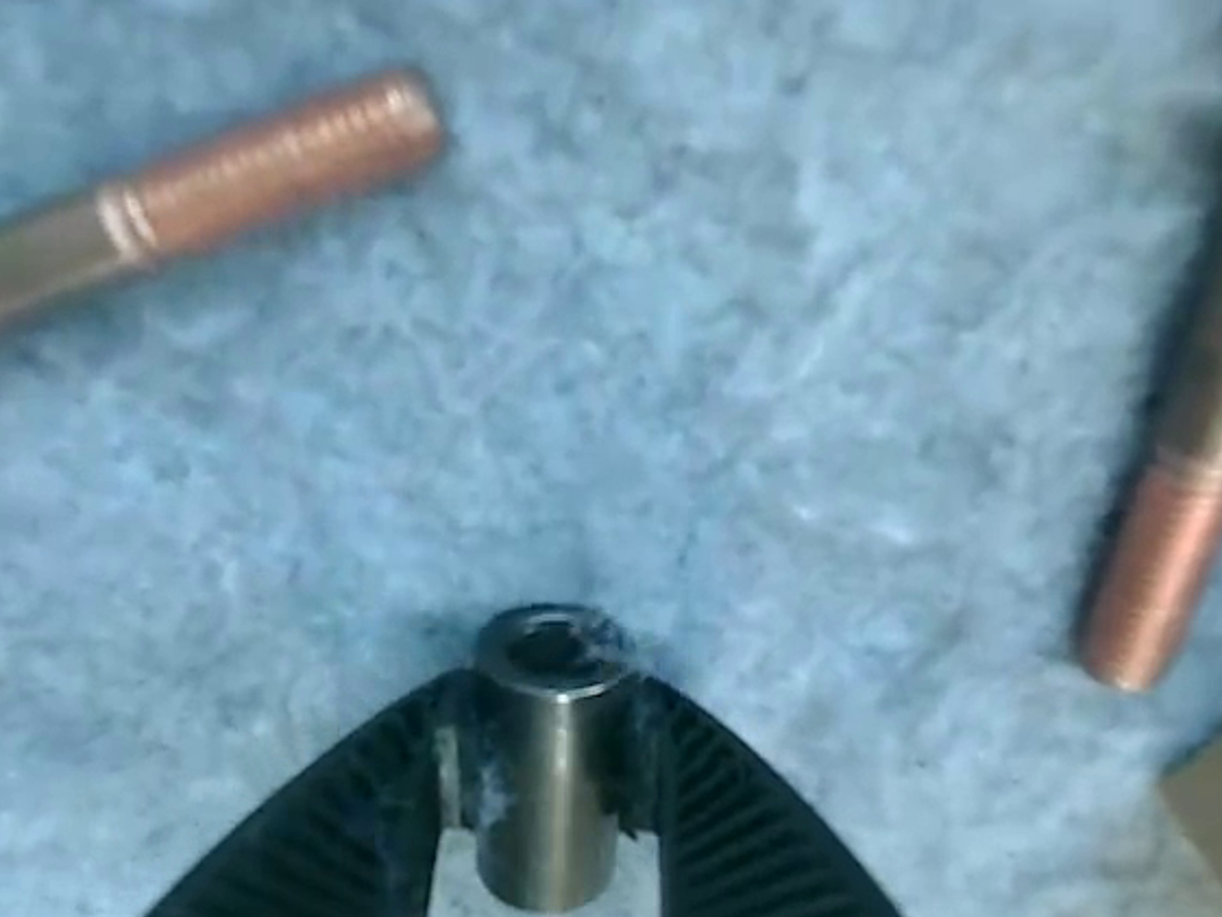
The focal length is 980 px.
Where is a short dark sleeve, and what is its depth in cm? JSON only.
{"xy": [550, 785], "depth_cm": 10.5}
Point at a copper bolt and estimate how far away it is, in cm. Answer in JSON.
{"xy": [138, 210], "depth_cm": 8.6}
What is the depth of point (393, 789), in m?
0.101
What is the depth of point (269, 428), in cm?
10.4
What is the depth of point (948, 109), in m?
0.086
